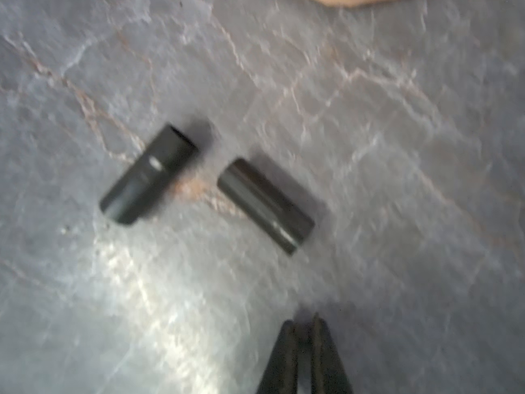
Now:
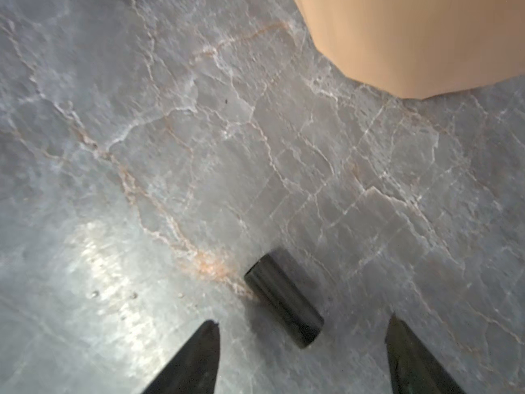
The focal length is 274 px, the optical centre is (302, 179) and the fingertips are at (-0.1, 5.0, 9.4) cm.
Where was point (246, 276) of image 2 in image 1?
[220, 189]
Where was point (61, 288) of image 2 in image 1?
[30, 228]
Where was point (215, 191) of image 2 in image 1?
[180, 102]
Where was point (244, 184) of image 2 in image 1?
[210, 89]
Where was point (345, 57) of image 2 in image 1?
out of view
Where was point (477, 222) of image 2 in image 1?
[488, 92]
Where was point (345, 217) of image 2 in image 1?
[329, 108]
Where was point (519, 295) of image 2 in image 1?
out of view
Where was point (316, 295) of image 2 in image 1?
[307, 200]
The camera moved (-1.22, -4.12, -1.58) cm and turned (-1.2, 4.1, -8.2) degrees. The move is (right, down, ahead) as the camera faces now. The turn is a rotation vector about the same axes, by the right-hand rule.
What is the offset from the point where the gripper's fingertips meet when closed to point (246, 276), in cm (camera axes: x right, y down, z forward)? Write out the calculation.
Same point in image 1: (220, 189)
Lens distortion: small
Corrected for the turn = (220, 189) rotated by (1.2, -4.1, 8.2) degrees = (198, 170)
Disparity in y = 170 − 276 = -106 px
Pixels from centre = 170 − 179 = -9 px
Depth = (focal length × move down − pixels from centre × move ahead) ÷ disparity = (274 × (-4.12) − (-9) × (-1.58)) ÷ (-106) = (-1128.88 − 14.22) ÷ (-106) = -1143.1 ÷ (-106) = 10.8 cm
Right of the camera ≈ -2.2 cm
Down from the camera ≈ 3.6 cm
Offset = (right, down, depth) − fingertips = (-2.2, 3.6, 10.8) − (-0.1, 5.0, 9.4) = (-2.1, -1.4, 1.4) cm
Between the fingers? no
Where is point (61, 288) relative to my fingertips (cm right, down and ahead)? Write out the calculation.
Same point in image 1: (30, 228)
Lens distortion: small
Corrected for the turn = (30, 228) rotated by (1.2, -4.1, 8.2) degrees = (-16, 182)
Disparity in y = 182 − 288 = -106 px
Pixels from centre = 182 − 179 = 3 px
Depth = (focal length × move down − pixels from centre × move ahead) ÷ disparity = (274 × (-4.12) − 3 × (-1.58)) ÷ (-106) = (-1128.88 − (-4.74)) ÷ (-106) = -1124.14 ÷ (-106) = 10.6 cm
Right of the camera ≈ -9.4 cm
Down from the camera ≈ 4.0 cm
Offset = (right, down, depth) − fingertips = (-9.4, 4.0, 10.6) − (-0.1, 5.0, 9.4) = (-9.3, -1.0, 1.2) cm
Between the fingers? no
